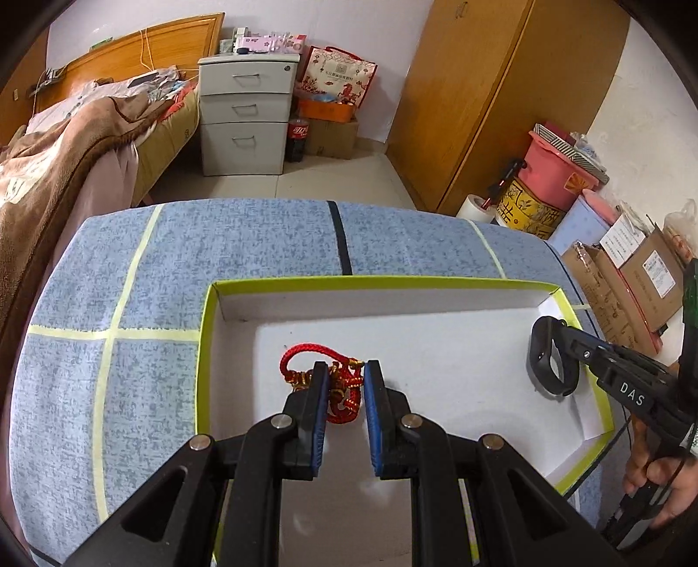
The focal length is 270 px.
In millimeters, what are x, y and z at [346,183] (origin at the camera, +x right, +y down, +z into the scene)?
(6, -561, 1202)

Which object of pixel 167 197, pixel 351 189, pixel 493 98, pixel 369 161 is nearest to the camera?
pixel 493 98

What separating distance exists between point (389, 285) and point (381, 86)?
1.578m

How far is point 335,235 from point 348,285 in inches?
2.81

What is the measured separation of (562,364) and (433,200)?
38.58 inches

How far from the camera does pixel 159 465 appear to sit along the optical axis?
0.088 metres

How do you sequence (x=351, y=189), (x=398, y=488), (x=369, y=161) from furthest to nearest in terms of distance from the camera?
(x=369, y=161) → (x=351, y=189) → (x=398, y=488)

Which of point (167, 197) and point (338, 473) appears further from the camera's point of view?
point (167, 197)

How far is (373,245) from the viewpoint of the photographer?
0.201 metres

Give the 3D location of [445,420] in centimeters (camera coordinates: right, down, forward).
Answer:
(5.7, 6.8, 13.4)

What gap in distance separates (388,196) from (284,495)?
1287 mm

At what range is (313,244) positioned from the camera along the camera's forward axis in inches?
7.44

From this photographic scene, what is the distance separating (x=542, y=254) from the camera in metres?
0.274

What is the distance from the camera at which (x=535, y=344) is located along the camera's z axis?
158 millimetres

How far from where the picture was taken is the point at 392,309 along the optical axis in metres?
0.162

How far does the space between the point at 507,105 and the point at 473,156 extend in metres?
0.247

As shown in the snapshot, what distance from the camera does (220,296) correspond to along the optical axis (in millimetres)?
124

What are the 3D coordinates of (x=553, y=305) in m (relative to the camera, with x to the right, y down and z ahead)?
(0.196, 0.004, 0.196)

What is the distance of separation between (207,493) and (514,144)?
110.8cm

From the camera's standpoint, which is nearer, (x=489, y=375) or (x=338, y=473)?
(x=338, y=473)

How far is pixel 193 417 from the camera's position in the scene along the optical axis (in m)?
0.108

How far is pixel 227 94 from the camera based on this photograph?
734 millimetres

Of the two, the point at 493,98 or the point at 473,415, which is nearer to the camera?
the point at 473,415
